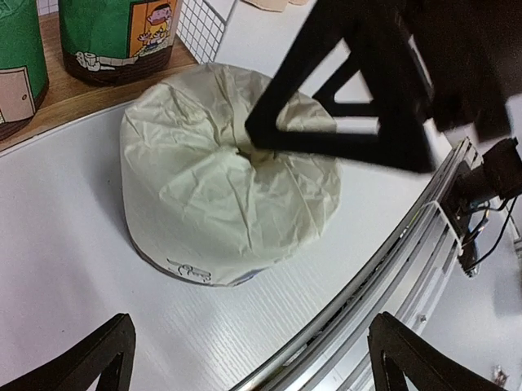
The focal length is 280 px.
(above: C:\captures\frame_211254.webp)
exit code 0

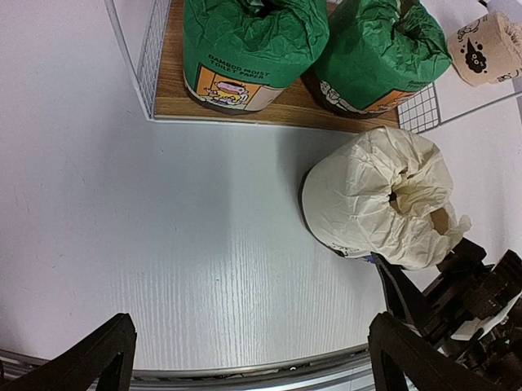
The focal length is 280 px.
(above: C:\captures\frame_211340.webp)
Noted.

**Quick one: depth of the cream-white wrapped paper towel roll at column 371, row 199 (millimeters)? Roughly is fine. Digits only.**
182

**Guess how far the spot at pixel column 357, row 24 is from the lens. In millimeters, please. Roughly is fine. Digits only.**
176

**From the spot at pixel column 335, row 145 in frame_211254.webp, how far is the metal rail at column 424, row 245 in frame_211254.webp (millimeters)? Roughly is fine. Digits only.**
299

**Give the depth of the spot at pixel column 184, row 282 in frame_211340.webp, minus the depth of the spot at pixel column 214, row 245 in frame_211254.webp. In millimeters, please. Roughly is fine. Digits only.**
146

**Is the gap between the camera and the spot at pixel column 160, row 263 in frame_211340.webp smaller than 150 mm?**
nope

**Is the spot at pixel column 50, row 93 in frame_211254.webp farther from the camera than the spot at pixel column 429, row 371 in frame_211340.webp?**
yep

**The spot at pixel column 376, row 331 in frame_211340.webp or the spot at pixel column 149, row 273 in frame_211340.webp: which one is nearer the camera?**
spot at pixel column 376, row 331 in frame_211340.webp

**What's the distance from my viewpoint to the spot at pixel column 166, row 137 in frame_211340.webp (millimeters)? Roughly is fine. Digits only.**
264

